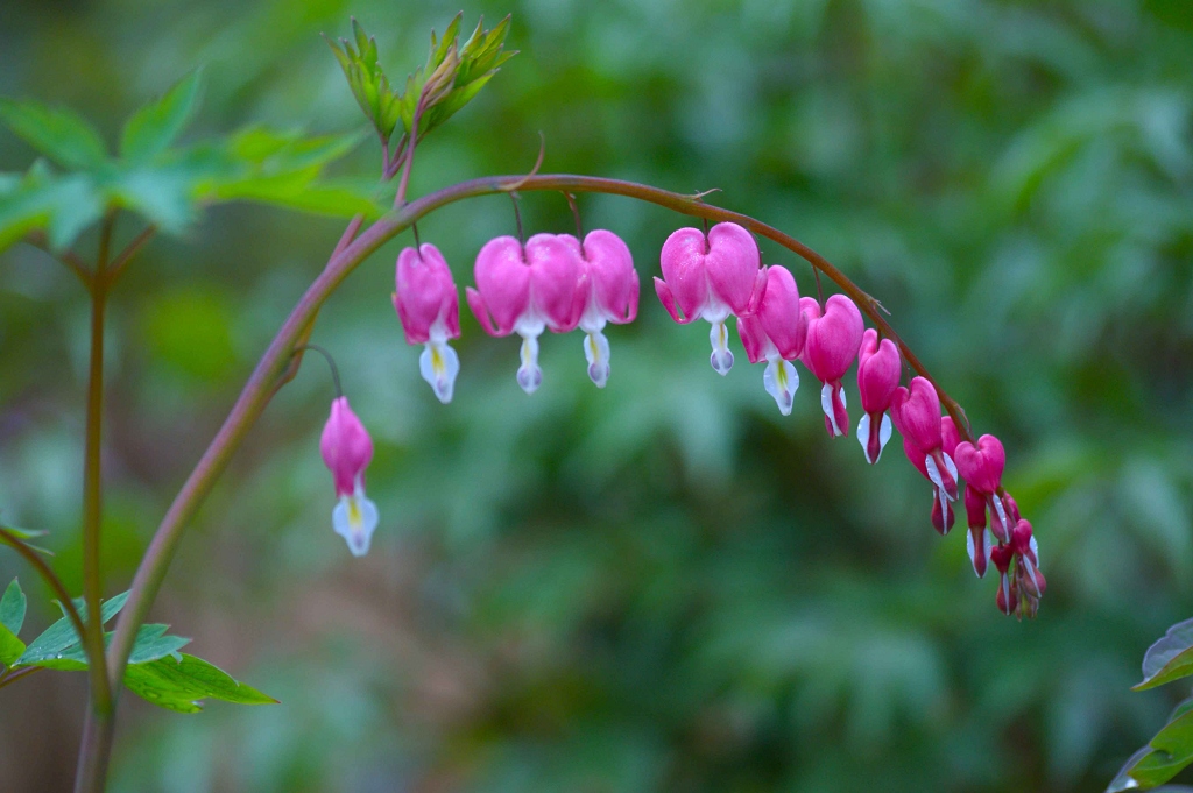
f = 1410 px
1. distance camera the pink flower with white tip at column 430, row 313
A) 16 centimeters
B) 42 centimeters
C) 26 centimeters
D) 67 centimeters
C)
2. From where this photo was taken, how far away is the green leaflet at column 189, row 685?
A) 27 centimeters
B) 83 centimeters
C) 47 centimeters
A)
3. What's the camera's distance to point column 574, row 262?
A) 37 centimeters
B) 26 centimeters
C) 52 centimeters
B)
4. Estimate the distance from the camera to the green leaf at column 140, row 653.
A) 45 centimeters
B) 25 centimeters
B)
5. Depth to point column 105, row 192, please.
A) 38 centimeters
B) 66 centimeters
C) 22 centimeters
C)
6. How far is point column 837, row 320 from where the picture was taken?
A) 28 centimeters
B) 15 centimeters
C) 50 centimeters
D) 92 centimeters
A)
